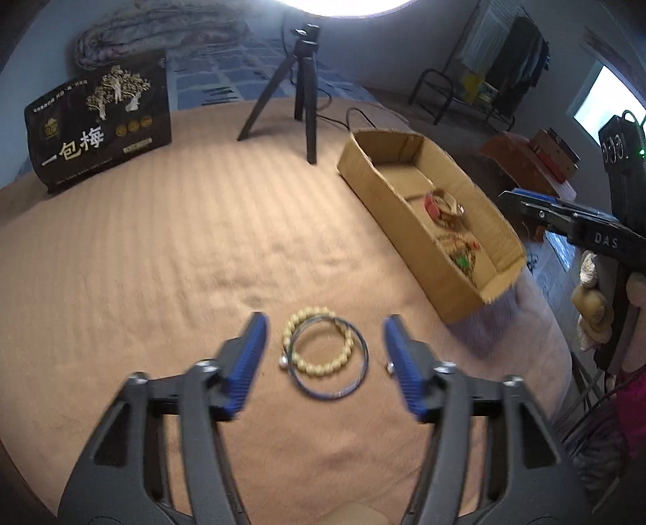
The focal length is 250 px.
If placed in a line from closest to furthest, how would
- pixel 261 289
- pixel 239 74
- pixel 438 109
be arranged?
pixel 261 289
pixel 239 74
pixel 438 109

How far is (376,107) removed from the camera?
1.801 ft

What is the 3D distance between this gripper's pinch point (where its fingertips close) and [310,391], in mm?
89

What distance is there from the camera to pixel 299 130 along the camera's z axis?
1.276ft

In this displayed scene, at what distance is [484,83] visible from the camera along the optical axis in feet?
4.50

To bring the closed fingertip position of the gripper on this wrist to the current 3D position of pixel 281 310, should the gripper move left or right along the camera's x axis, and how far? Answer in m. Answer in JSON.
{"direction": "left", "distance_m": 0.037}

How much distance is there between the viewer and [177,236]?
22.4 cm

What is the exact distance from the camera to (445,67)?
1.25 m

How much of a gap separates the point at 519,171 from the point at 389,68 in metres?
1.24

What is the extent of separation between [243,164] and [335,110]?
0.28 m

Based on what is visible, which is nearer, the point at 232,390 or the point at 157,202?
the point at 232,390

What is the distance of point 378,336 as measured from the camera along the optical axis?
0.22 meters

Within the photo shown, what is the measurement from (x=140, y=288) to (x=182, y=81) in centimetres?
60.9

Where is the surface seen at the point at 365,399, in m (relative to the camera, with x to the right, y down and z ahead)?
(0.036, 0.123, 0.185)

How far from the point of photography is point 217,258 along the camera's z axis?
0.22 meters

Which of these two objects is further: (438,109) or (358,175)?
(438,109)

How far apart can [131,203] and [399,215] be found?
0.31 metres

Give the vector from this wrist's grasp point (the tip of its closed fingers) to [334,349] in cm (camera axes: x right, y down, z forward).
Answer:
(1.0, 4.7, 7.4)

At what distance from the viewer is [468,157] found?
1.36 meters

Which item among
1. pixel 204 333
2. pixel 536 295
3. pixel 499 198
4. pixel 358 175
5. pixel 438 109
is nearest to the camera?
pixel 499 198

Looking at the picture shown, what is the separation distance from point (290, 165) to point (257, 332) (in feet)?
0.92

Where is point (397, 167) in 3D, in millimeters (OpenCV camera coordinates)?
(121, -144, 379)

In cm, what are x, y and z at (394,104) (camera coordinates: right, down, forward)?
(51.5, -109.8, 152.4)

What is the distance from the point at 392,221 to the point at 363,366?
15.5 centimetres

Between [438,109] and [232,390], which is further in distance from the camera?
[438,109]

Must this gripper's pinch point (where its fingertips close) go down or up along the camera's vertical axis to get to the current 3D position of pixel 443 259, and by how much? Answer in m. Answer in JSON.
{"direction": "up", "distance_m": 0.031}

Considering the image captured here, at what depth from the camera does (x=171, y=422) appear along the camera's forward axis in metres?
0.13
